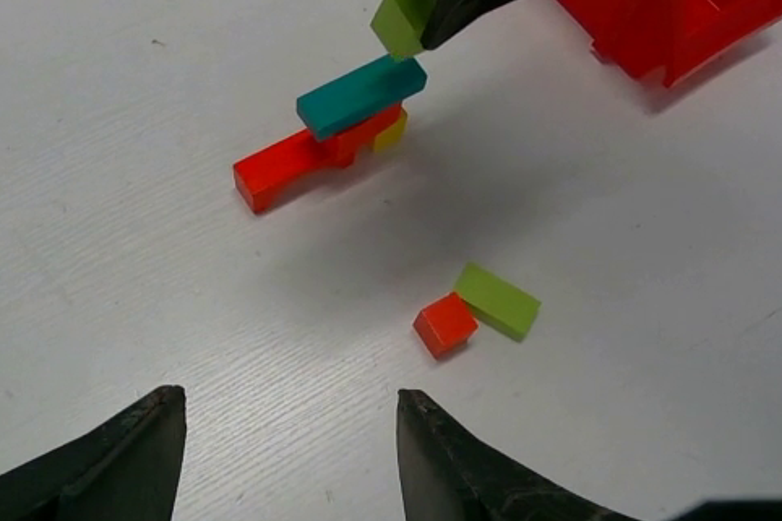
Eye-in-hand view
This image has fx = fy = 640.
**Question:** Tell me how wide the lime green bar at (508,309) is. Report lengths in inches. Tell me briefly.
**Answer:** Around 1.1 inches, I'd say.

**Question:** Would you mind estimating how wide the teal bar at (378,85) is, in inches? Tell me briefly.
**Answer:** Approximately 1.1 inches.

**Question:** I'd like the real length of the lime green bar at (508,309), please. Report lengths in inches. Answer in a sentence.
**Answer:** It measures roughly 2.0 inches.

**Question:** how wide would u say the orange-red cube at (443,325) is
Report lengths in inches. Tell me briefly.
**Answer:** The orange-red cube at (443,325): about 1.2 inches.

